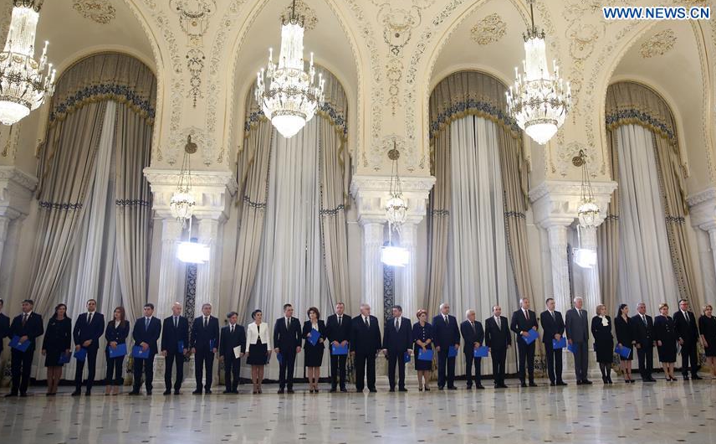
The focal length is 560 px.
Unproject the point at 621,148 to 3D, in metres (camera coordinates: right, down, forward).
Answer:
(5.93, -1.65, 12.68)

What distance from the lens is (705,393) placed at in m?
7.52

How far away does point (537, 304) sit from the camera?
11.4m

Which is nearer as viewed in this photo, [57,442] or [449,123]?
[57,442]

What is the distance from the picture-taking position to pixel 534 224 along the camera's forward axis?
1188cm

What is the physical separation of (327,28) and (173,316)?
6299mm

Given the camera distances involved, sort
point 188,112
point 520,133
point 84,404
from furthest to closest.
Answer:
point 520,133 → point 188,112 → point 84,404

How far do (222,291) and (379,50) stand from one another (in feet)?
18.2

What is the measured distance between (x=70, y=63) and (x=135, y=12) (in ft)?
7.70

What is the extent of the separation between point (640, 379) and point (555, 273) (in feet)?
8.12

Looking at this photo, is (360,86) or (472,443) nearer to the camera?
(472,443)

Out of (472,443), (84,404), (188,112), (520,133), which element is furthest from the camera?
(520,133)

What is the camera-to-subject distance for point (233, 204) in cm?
1130

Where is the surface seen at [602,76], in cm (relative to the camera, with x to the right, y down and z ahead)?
(496, -294, 1141)

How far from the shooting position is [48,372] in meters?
8.57

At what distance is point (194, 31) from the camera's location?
34.6 feet

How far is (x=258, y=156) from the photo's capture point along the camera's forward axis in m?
11.6

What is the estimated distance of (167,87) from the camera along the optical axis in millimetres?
10395

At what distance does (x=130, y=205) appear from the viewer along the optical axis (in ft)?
35.8

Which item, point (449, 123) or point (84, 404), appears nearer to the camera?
point (84, 404)

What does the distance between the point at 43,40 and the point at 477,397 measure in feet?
33.5

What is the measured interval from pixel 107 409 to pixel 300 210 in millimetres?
5704

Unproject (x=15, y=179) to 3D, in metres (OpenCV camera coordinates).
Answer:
(-6.16, -0.76, 10.12)
